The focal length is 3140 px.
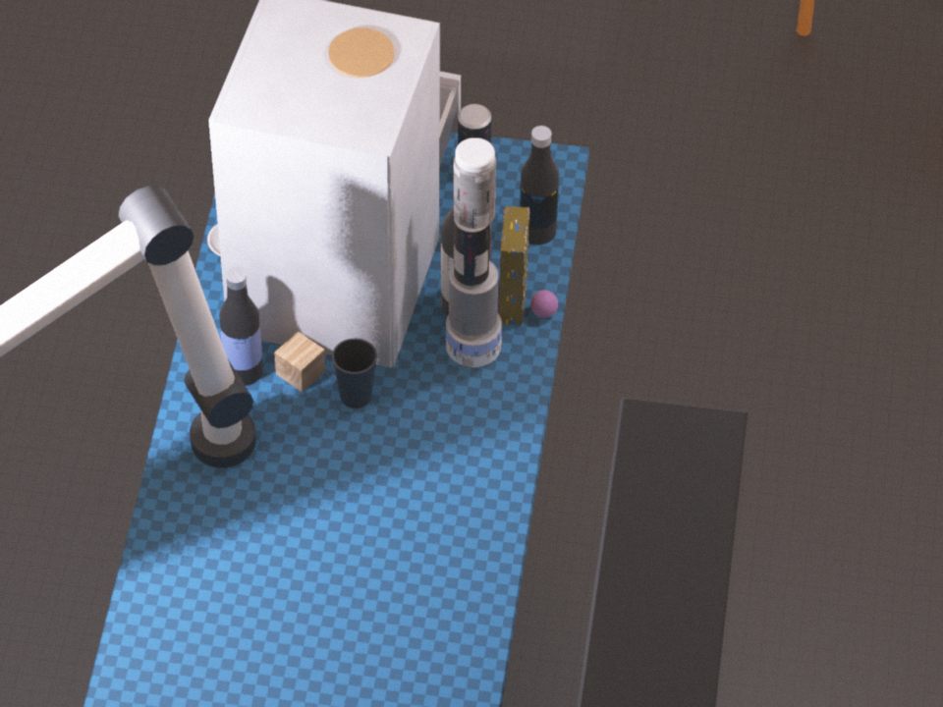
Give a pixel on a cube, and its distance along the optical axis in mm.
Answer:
[300,361], 4771 mm

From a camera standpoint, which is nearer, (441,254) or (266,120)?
(266,120)

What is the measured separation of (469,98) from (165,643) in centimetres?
196.1

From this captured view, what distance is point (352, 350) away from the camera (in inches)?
187.20

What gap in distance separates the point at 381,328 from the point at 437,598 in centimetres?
44.7

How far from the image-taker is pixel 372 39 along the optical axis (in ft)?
15.05

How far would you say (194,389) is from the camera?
4625 millimetres

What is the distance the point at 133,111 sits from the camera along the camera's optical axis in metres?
6.17

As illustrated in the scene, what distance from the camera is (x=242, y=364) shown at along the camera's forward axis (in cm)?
476.6

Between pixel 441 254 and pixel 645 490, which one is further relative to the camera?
pixel 441 254

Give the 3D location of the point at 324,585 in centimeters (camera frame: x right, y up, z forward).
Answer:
(-21.4, -33.9, 458.3)

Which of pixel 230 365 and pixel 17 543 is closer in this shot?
pixel 230 365

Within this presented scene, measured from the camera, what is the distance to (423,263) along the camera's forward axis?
490.8 cm

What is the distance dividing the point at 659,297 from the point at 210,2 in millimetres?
1164

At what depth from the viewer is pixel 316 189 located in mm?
4546

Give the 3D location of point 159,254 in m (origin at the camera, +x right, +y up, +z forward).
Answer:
(-0.424, 0.134, 4.274)

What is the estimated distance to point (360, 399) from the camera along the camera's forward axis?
4762mm

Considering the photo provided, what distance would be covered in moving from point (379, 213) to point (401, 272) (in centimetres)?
19.7
